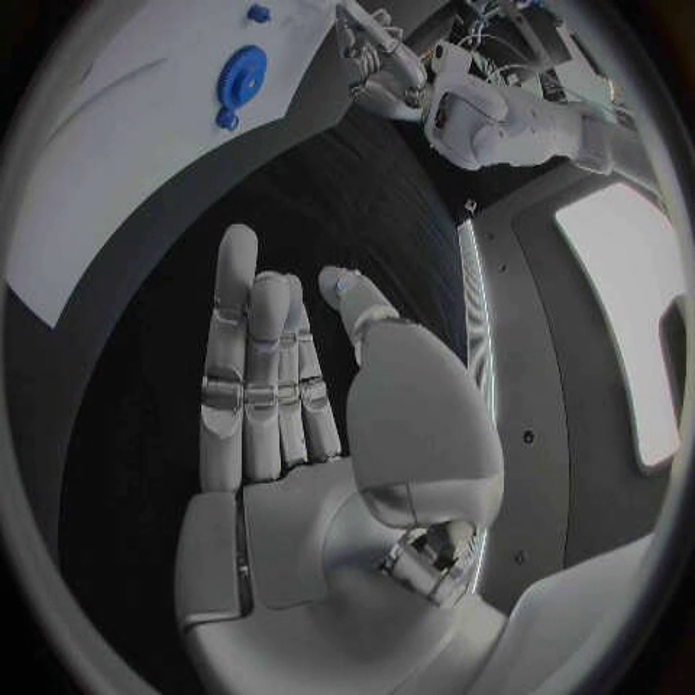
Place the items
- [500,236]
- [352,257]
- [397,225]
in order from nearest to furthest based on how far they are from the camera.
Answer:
[352,257], [397,225], [500,236]

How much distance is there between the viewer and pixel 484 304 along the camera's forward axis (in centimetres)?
171.9

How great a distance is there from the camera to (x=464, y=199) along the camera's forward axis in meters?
2.25

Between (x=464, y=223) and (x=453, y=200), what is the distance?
34.7cm

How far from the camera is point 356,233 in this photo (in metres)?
0.97

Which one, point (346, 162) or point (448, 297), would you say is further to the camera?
point (448, 297)

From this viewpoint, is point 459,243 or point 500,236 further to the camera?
point 459,243

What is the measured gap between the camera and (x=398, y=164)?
1.58 m

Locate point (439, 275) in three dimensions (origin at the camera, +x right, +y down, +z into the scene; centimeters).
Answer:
(88.4, -51.8, 160.0)

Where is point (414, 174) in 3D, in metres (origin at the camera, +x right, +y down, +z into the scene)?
(0.835, -1.581, 1.815)

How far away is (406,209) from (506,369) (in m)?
1.35

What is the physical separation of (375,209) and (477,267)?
5.511 ft

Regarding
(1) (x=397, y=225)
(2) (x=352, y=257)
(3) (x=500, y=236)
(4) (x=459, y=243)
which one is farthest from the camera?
(4) (x=459, y=243)

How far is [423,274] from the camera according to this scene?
1.39m

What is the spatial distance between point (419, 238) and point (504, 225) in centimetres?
147.8

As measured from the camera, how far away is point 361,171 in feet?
3.67

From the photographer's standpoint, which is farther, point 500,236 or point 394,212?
point 500,236

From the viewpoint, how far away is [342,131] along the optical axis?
1.10 metres

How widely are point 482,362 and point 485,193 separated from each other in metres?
2.05

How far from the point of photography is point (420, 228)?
1.54 m

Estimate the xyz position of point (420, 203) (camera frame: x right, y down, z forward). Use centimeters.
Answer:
(80.0, -116.8, 168.9)

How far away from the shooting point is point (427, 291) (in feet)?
4.52

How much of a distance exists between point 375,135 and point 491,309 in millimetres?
1769
